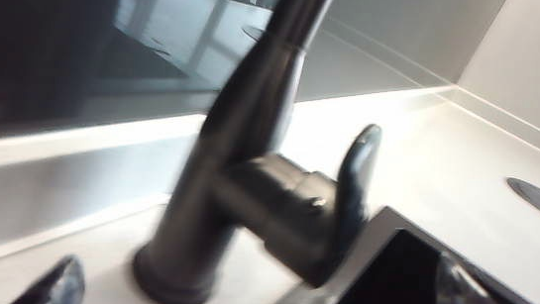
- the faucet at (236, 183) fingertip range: 116 mm.
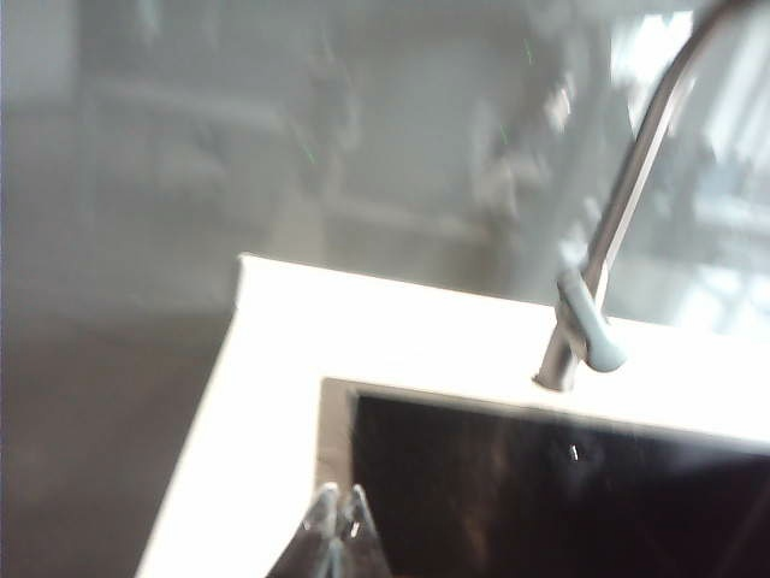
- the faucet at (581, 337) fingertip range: 436 mm.
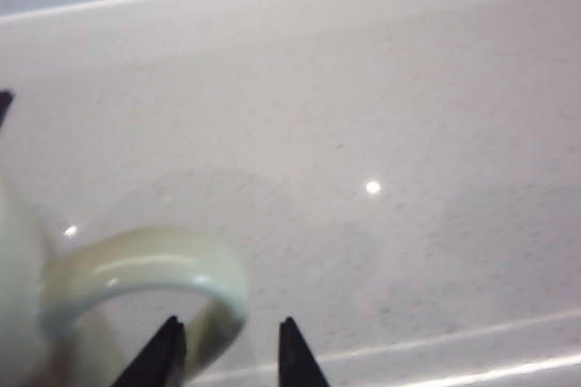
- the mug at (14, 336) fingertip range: 39 mm.
